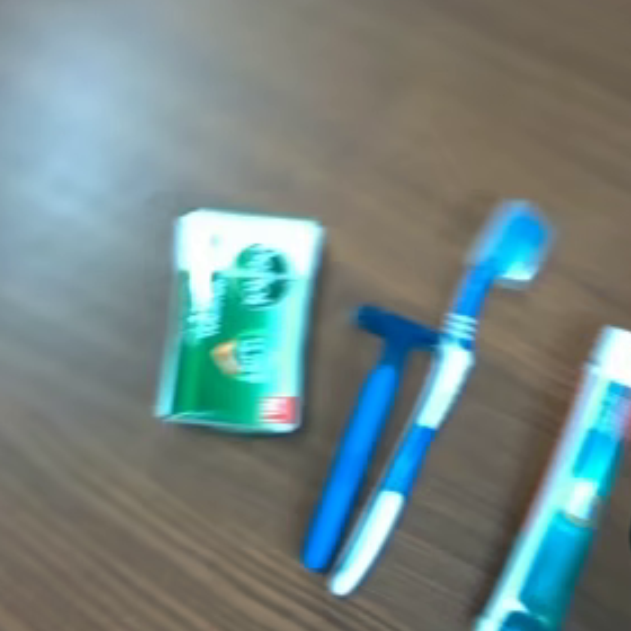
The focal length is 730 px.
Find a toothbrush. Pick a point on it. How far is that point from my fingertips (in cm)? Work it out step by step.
Where the fingertips would meet: at (281, 495), depth ≈ 9.5 cm
Toothbrush: at (508, 253), depth ≈ 32.9 cm
Forward = object depth - fingertip depth = 32.9 - 9.5 = 23.4 cm
Right of the fingertips ≈ 9.9 cm
Down from the fingertips ≈ -2.6 cm
Straight-line distance = √(forward² + right² + down²) = √(23.4² + 9.9² + (-2.6)²) = 25.5 cm
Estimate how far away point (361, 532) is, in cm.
31.4
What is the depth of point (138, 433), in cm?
32.1
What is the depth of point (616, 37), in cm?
35.5
